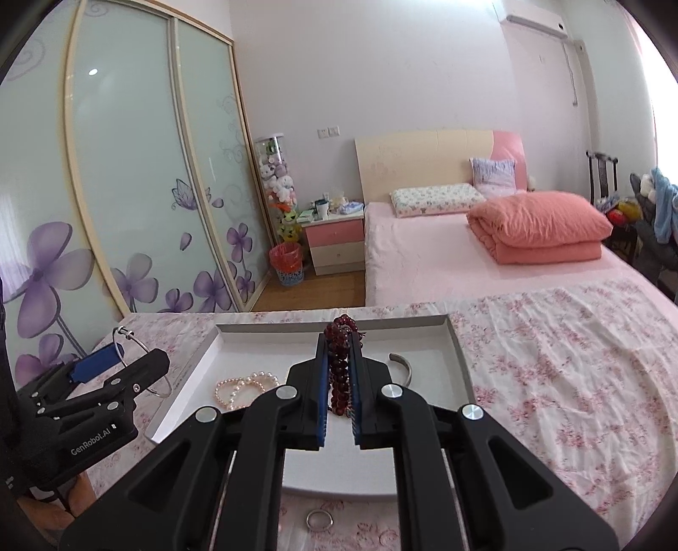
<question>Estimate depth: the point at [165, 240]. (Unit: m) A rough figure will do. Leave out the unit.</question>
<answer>1.09</answer>
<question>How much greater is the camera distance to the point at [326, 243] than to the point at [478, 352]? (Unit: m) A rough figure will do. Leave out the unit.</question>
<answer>1.70</answer>
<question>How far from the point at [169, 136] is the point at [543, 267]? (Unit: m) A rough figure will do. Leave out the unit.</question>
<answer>1.97</answer>
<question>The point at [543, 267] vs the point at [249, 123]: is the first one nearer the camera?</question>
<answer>Yes</answer>
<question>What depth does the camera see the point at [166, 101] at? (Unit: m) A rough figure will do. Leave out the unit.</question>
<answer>0.98</answer>
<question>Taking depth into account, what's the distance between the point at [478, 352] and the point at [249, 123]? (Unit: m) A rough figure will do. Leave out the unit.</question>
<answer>2.33</answer>
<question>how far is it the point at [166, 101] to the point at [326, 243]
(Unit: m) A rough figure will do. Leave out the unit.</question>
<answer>1.51</answer>
